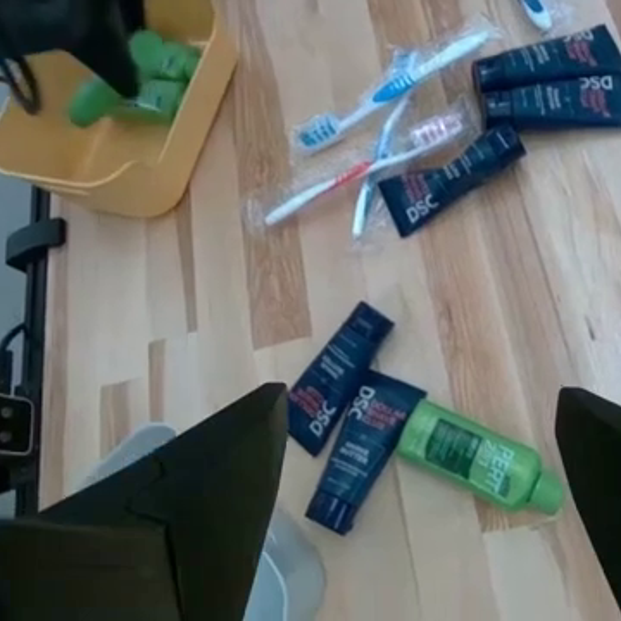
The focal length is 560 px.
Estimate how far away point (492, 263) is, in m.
0.38
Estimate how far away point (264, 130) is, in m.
0.47
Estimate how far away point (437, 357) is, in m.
0.37
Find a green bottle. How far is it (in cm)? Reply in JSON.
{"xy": [459, 449], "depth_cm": 32.4}
